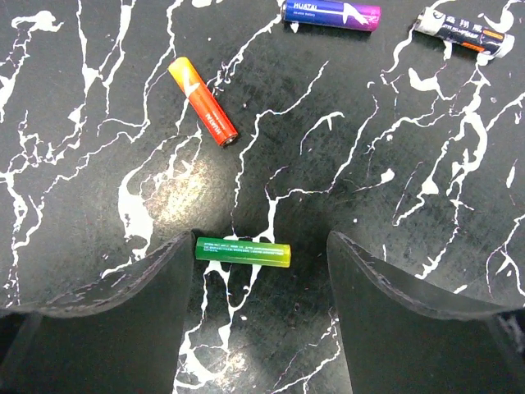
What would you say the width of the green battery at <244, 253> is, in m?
0.011 m.

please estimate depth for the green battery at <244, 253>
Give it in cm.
14.4 cm.

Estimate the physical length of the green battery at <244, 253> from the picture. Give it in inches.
1.7 in.

